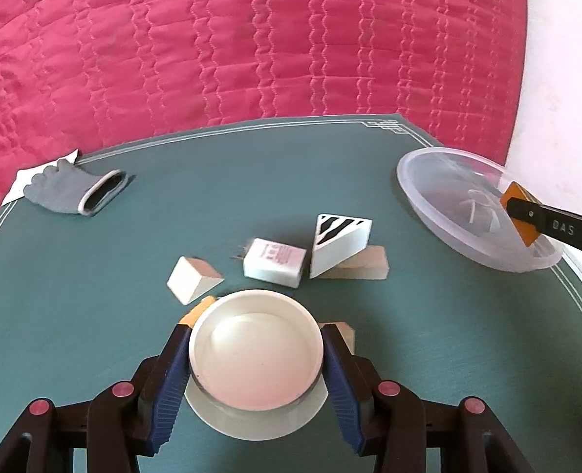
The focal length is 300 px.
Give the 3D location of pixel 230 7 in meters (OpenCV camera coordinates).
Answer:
(-0.087, -0.383, 0.387)

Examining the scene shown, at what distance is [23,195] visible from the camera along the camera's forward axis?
339mm

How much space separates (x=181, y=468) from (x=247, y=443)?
0.042m

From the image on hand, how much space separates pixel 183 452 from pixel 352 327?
14.0cm

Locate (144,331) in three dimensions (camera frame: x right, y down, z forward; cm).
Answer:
(-10.7, 7.0, 19.4)

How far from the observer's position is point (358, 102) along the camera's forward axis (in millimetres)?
560

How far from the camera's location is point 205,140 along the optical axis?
1.472 feet

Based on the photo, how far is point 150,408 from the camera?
6.2 cm

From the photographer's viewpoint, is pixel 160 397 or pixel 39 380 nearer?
pixel 160 397

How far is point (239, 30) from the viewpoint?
41.9 cm

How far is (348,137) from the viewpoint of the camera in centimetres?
46.3

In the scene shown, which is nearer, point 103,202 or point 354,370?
point 354,370

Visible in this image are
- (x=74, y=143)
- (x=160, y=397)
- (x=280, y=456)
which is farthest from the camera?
(x=74, y=143)

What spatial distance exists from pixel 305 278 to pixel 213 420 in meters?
0.153

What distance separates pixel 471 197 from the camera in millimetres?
342

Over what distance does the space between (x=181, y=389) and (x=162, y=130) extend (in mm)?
497

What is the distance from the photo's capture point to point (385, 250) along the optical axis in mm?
266

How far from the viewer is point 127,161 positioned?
405 millimetres

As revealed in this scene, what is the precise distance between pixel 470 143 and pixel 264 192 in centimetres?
66.4

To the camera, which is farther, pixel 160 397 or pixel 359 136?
pixel 359 136

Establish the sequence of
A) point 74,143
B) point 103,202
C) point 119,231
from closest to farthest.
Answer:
point 119,231, point 103,202, point 74,143

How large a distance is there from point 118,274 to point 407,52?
0.642m

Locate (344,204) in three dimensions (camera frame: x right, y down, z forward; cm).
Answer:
(5.7, -3.4, 31.9)
